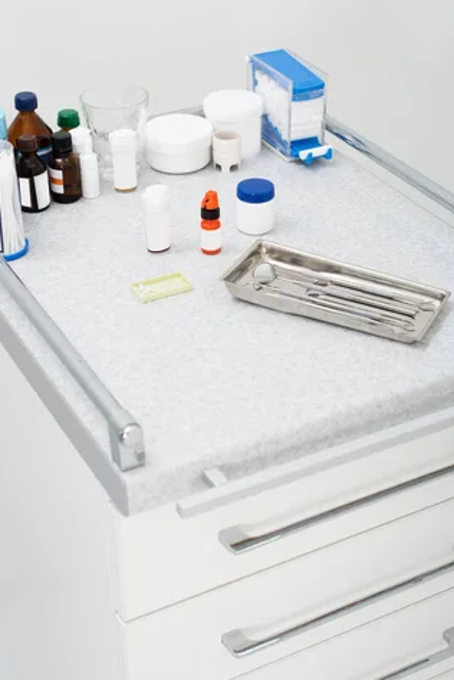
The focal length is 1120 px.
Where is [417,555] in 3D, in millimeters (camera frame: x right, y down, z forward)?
(226, 256, 1336)

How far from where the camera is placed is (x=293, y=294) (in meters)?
1.35

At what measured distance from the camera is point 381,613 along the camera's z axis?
1.35 m

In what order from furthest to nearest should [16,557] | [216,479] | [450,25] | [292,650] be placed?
[450,25] → [16,557] → [292,650] → [216,479]

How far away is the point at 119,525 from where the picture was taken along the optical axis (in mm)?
1102

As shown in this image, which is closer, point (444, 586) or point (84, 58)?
point (444, 586)

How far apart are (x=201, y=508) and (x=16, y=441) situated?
414 millimetres

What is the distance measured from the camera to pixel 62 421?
1.16m

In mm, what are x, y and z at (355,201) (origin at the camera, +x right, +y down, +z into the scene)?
(179, -193, 1570)

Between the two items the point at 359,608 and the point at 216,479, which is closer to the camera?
the point at 216,479

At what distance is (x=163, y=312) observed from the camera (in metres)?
1.32

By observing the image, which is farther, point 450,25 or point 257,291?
point 450,25

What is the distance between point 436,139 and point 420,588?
4.04ft

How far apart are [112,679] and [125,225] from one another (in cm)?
58

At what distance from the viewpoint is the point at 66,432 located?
116cm

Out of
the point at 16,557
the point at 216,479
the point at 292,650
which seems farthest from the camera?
the point at 16,557

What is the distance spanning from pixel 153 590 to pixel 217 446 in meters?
0.18

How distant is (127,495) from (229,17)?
114 cm

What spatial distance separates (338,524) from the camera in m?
1.24

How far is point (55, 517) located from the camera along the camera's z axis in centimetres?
132

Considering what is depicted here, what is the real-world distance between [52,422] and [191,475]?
22 centimetres

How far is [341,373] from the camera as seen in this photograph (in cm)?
122

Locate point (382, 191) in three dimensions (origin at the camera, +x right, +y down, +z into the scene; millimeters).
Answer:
(222, -212, 1603)
